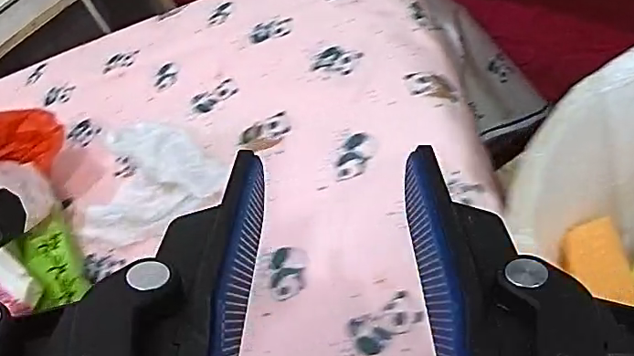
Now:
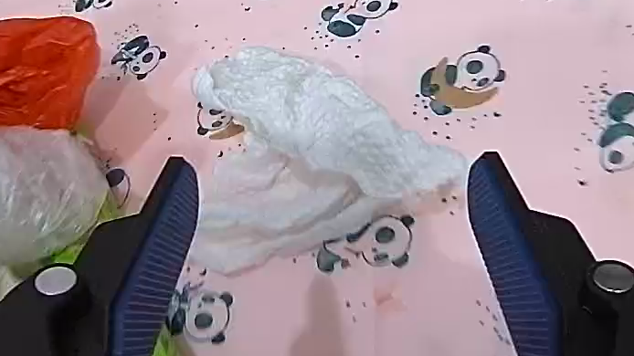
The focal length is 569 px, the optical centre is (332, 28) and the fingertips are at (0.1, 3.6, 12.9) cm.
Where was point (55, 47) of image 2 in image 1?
[36, 130]
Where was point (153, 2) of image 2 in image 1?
[94, 97]
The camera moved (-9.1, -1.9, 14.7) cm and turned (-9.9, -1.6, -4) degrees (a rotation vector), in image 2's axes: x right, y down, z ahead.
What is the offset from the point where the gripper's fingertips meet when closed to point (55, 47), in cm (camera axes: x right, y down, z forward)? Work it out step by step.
Match in image 1: (36, 130)
Lens distortion: too large to triangulate
Estimated depth ≈ 22.4 cm
Right of the camera ≈ -11.9 cm
Down from the camera ≈ 0.8 cm
Offset = (right, down, depth) - fingertips = (-11.9, 0.8, 22.4) - (0.1, 3.6, 12.9) = (-12.0, -2.8, 9.5) cm
Is that point where the fingertips would close? no
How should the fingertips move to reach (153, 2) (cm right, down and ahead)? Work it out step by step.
Match in image 1: (94, 97)
Lens distortion: too large to triangulate
Estimated depth ≈ 32.9 cm
Right of the camera ≈ -10.8 cm
Down from the camera ≈ -1.6 cm
Offset = (right, down, depth) - fingertips = (-10.8, -1.6, 32.9) - (0.1, 3.6, 12.9) = (-10.9, -5.2, 20.0) cm
Is that point where the fingertips would close? no
